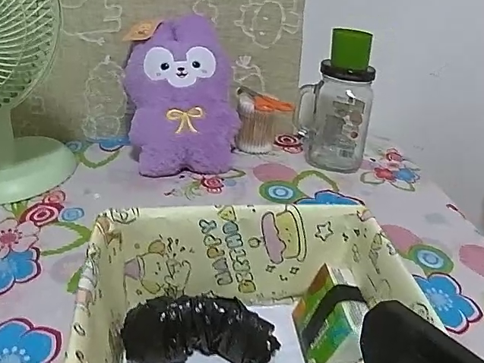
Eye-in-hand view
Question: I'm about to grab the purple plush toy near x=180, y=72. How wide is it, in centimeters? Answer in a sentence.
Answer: The purple plush toy near x=180, y=72 has a width of 12.3 cm.

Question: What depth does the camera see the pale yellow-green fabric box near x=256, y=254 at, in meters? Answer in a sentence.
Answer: From where the picture was taken, the pale yellow-green fabric box near x=256, y=254 is about 0.341 m away.

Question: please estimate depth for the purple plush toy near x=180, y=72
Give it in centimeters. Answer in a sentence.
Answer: The camera is separated from the purple plush toy near x=180, y=72 by 55.4 cm.

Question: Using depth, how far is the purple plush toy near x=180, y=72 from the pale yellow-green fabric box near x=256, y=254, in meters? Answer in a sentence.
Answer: The distance of the purple plush toy near x=180, y=72 from the pale yellow-green fabric box near x=256, y=254 is about 0.316 m.

